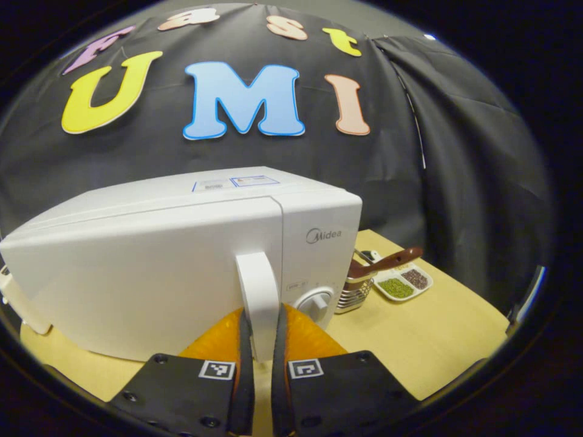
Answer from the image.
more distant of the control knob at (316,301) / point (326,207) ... the control knob at (316,301)
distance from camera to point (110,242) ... 8.6cm
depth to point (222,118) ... 45.2cm
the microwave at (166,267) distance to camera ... 10.8cm
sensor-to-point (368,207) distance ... 70.8cm
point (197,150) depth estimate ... 44.6cm
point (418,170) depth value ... 75.0cm
